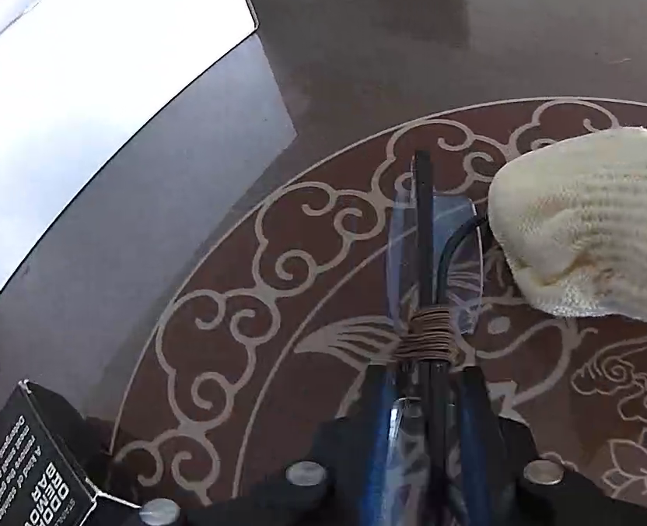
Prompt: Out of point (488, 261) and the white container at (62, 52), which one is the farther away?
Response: white container at (62, 52)

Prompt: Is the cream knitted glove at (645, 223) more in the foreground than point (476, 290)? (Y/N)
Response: Y

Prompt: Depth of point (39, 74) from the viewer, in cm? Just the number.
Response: 20.1

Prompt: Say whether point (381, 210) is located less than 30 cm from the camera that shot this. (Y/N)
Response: Y

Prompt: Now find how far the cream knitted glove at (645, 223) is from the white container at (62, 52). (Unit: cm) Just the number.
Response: 25.9

